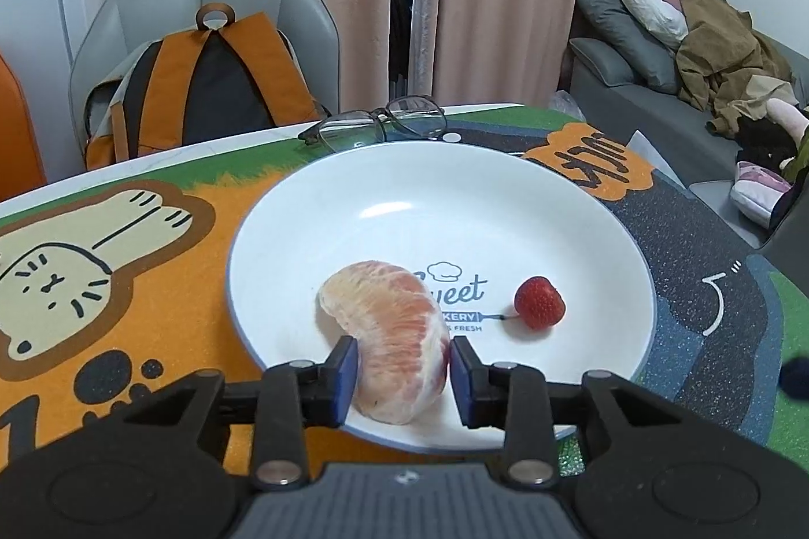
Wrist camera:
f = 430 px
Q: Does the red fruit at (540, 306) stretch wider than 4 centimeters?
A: no
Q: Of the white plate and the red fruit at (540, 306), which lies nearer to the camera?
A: the red fruit
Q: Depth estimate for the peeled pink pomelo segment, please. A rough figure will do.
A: 17 centimeters
